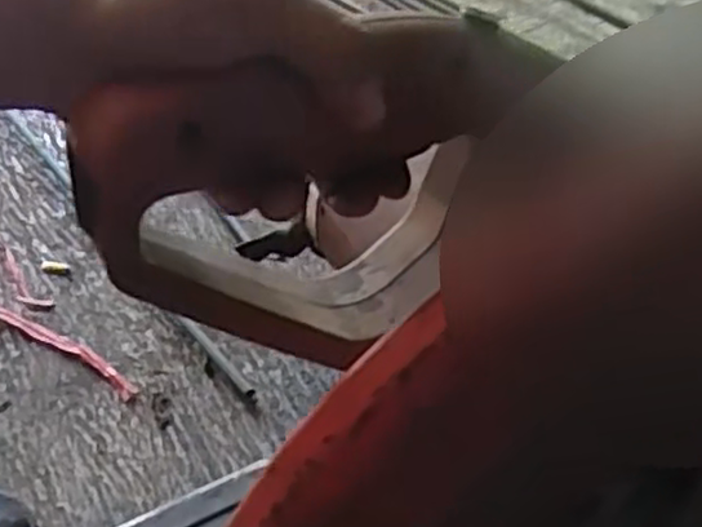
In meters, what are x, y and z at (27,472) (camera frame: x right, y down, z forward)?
(-0.278, 0.180, 0.737)

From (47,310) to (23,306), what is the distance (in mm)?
24

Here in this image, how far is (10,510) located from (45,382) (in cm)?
14.7

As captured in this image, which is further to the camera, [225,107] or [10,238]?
[10,238]

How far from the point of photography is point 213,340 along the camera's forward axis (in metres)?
0.829

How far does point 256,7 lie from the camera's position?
250 mm

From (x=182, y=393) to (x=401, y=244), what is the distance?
471mm

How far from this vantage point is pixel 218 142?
0.265 meters

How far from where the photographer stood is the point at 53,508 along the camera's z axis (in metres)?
0.713

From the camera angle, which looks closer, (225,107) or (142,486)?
(225,107)

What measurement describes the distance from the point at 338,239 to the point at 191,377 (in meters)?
0.373

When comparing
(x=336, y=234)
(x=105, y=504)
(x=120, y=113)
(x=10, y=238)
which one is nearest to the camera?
(x=120, y=113)

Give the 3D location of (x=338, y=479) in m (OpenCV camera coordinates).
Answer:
(-0.004, 0.066, 0.269)

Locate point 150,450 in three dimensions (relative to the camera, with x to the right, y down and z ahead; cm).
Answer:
(-17.6, 16.3, 75.9)

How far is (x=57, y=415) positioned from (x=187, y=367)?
0.126 metres

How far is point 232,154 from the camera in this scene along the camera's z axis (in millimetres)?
269

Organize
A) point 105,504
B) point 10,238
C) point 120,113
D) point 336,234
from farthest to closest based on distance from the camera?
point 10,238 > point 105,504 > point 336,234 > point 120,113

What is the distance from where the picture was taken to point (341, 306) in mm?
371

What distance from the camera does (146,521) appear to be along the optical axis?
63.6 cm

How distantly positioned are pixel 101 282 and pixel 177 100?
0.677 metres

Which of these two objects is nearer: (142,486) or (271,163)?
(271,163)

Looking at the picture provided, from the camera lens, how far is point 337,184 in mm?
323

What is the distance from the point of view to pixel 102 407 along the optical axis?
784 mm
